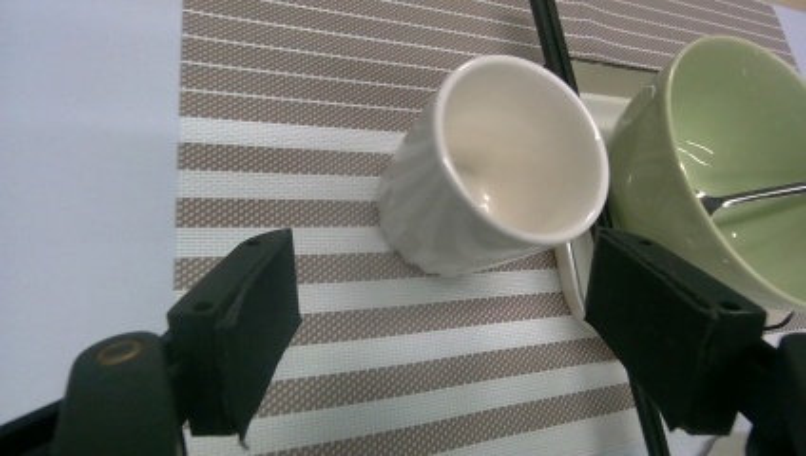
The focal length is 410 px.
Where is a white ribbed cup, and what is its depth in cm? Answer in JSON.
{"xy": [495, 162], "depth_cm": 17.5}
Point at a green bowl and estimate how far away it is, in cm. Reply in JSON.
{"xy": [723, 162], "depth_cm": 22.3}
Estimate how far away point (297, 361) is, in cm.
14.9
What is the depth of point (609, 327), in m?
0.092
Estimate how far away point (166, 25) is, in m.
0.167
